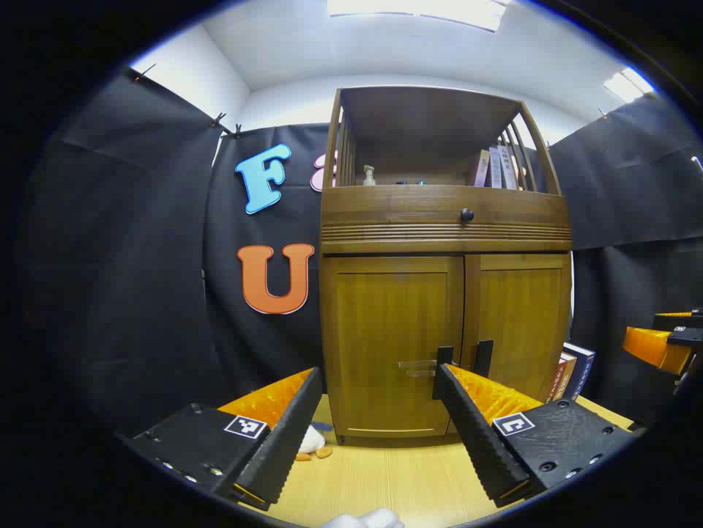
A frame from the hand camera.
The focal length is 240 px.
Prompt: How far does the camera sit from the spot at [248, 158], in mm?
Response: 843

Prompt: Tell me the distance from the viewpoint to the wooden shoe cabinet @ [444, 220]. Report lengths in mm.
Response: 376

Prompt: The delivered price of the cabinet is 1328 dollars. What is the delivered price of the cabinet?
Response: The delivered price of the cabinet is 1328 dollars.

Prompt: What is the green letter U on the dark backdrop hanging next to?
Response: The U is orange-red, not green; it's beside the cabinet.

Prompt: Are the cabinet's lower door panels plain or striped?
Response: Plain

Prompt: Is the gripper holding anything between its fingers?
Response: No, the gripper's fingers are open with nothing held between them.

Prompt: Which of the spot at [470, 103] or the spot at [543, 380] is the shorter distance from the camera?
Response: spot at [543, 380]

